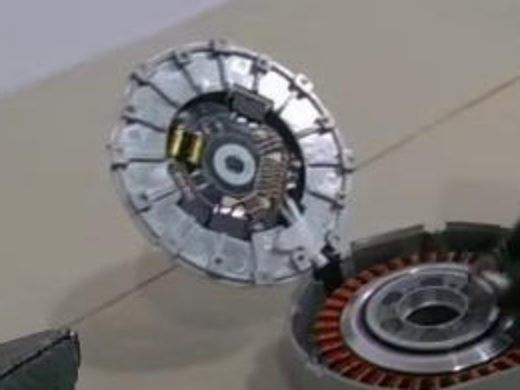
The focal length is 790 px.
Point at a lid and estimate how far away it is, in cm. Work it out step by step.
Location: (229, 155)
Edges: (199, 270), (265, 56)
Span in pixels = sqrt((265 - 199)^2 + (270 - 56)^2) = 224 px
Actual span: about 7.2 cm
Depth = focal length * actual span / span in pixels = 790 * 7.2 / 224 = 25.4 cm
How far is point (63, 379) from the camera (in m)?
0.097
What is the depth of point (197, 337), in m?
0.296
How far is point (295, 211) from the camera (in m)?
0.260
